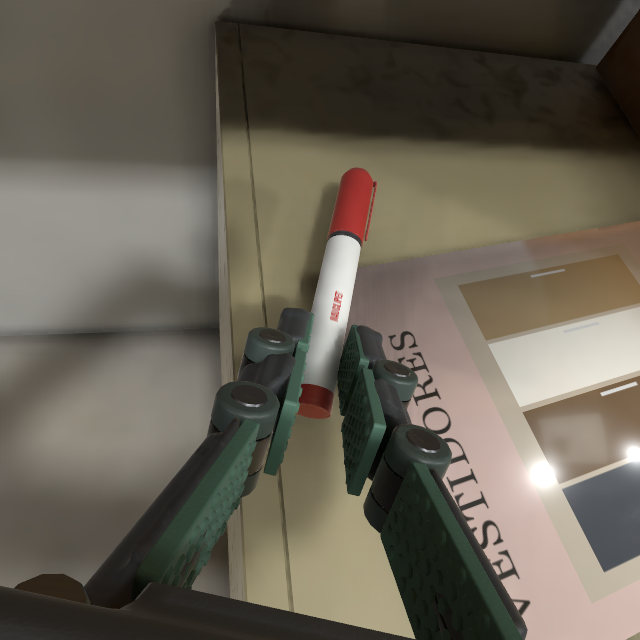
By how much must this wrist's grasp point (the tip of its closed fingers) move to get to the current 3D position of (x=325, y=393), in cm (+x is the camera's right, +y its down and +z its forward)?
(0.0, 1.2, 0.6)

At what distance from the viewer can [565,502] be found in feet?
0.692

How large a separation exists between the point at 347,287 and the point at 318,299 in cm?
1.5

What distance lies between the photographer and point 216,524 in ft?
0.288

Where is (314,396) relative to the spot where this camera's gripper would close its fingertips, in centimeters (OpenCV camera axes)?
(-0.4, 1.3, 0.4)

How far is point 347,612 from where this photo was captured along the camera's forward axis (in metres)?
0.181

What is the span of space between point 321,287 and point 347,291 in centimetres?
1.2

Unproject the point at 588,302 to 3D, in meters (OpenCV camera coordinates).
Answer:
(0.164, -0.011, 0.273)

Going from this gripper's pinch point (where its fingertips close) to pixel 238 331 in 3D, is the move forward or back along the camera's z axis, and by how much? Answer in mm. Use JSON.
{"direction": "forward", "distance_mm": 61}

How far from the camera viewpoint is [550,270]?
0.918ft

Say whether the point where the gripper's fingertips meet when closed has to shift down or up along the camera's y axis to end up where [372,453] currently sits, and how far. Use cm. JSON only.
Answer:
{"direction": "down", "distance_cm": 1.9}

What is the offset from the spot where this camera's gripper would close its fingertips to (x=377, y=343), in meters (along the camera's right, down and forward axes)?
(0.020, -0.008, 0.003)

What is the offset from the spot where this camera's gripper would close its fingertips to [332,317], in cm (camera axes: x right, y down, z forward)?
(0.3, -1.8, 2.2)

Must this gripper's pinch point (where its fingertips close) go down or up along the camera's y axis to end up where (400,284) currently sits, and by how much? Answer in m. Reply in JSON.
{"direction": "up", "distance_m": 0.037}

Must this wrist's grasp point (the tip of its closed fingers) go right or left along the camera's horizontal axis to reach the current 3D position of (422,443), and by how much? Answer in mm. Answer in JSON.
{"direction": "right", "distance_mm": 24}

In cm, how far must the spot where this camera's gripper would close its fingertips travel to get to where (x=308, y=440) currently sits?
5.8

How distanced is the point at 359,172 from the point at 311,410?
130 mm

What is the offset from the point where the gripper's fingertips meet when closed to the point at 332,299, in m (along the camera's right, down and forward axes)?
(0.004, -0.026, 0.027)

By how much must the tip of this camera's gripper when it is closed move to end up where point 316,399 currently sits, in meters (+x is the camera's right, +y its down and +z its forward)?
(-0.003, 0.014, 0.004)

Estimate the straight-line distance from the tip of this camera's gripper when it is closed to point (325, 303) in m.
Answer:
0.035
